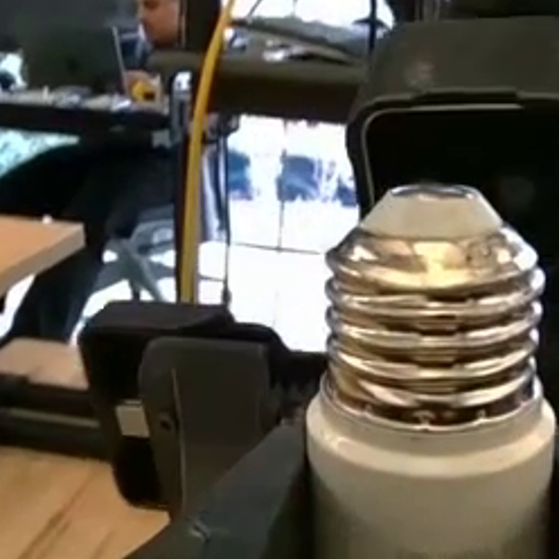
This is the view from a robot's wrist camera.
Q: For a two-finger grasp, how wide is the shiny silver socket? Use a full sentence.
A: A gripper closing on the shiny silver socket needs an opening of about 0.026 meters.
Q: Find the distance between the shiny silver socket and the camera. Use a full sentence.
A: The shiny silver socket has a depth from the camera of 0.083 meters.
